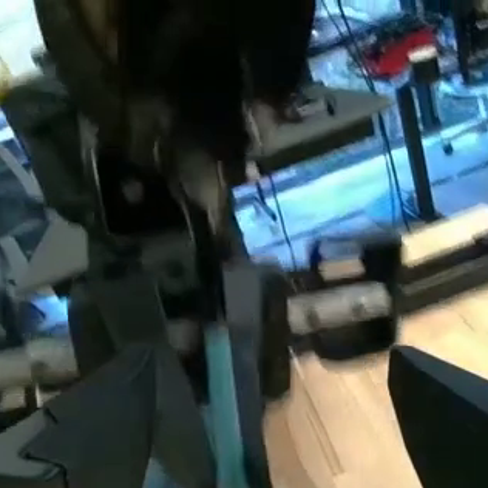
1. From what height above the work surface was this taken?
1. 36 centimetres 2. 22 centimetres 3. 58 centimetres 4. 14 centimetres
1
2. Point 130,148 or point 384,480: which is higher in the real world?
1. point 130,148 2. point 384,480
1
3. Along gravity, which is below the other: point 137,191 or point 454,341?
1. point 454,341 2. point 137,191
1
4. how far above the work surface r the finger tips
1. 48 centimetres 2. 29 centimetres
2
